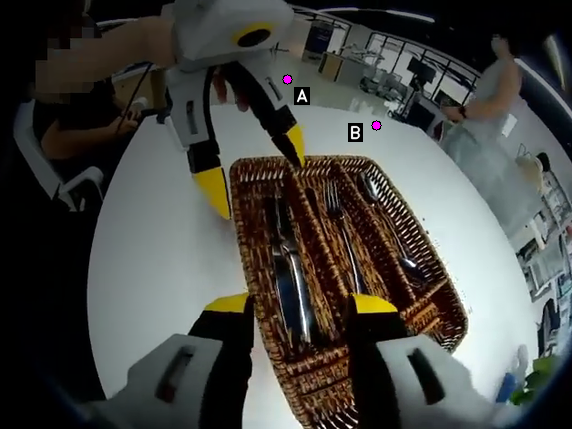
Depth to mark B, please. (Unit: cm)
Around 57.6 cm
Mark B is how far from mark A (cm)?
Around 374.4 cm
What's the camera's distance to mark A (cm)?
Around 333.0 cm
